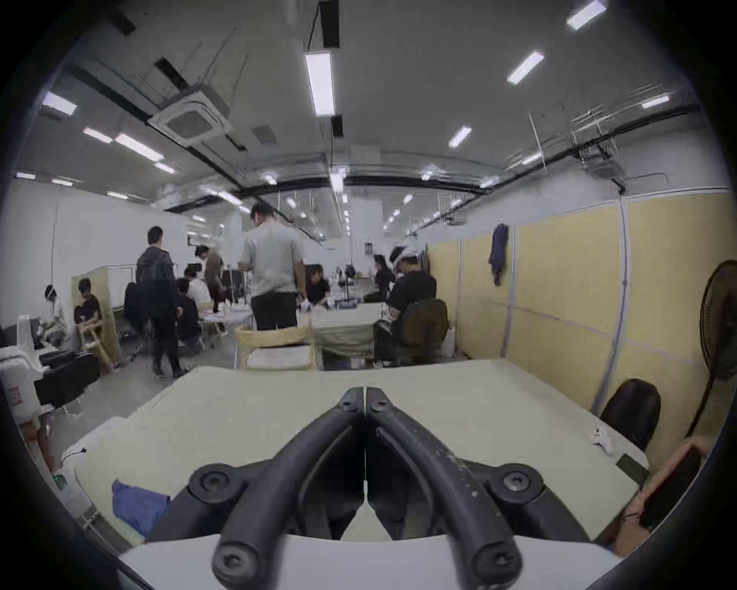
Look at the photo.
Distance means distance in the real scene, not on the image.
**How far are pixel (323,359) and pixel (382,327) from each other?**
0.814 m

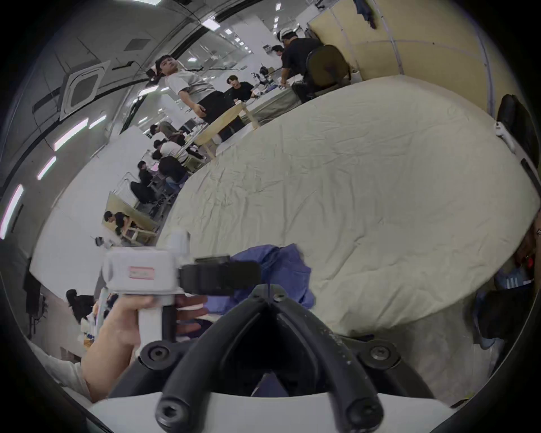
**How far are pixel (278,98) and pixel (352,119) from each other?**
1.689 m

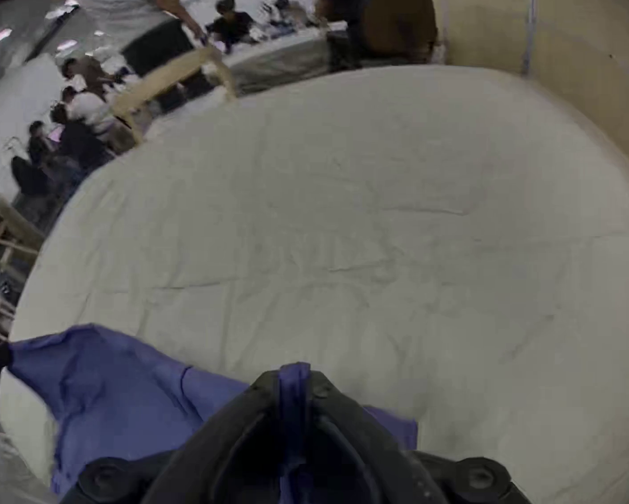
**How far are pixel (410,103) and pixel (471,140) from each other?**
0.198 m

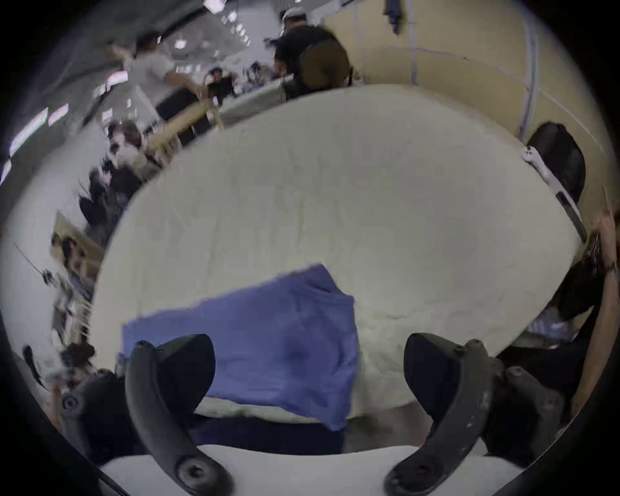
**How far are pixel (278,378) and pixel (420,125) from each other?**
0.722 m

